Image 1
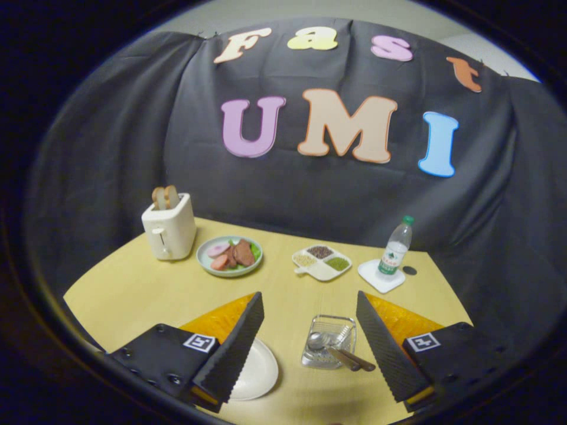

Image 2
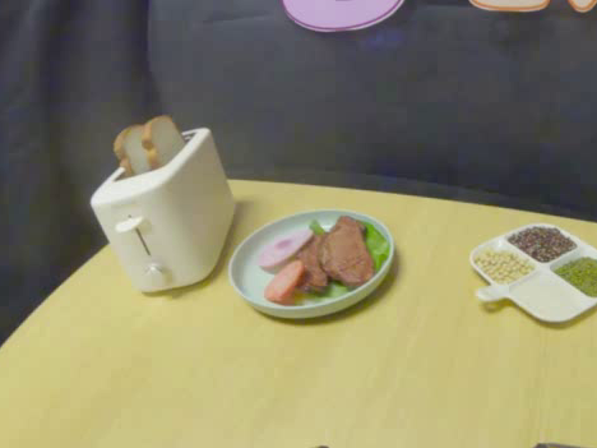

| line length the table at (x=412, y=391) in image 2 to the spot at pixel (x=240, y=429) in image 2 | 17 centimeters |
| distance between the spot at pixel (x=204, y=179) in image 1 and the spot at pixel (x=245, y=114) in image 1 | 39 centimeters |
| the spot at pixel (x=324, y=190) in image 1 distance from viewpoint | 73 centimeters |
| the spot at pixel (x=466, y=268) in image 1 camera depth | 54 centimeters |
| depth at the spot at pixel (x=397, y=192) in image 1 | 64 centimeters |
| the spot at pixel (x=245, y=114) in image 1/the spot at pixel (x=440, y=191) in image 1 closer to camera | the spot at pixel (x=440, y=191) in image 1 |
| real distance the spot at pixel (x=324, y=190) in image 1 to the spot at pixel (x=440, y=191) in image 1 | 48 centimeters |
